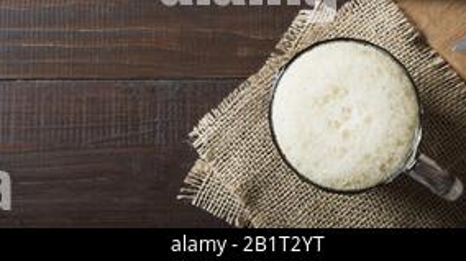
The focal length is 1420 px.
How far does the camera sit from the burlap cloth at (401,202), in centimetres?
92.4 centimetres

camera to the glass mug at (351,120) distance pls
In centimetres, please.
86.2 centimetres

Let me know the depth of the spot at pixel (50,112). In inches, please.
37.5 inches

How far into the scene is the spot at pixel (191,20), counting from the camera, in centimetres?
95.1 centimetres

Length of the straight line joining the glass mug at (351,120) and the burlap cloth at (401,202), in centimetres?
9.3 centimetres

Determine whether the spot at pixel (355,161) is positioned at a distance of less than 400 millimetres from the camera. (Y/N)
N

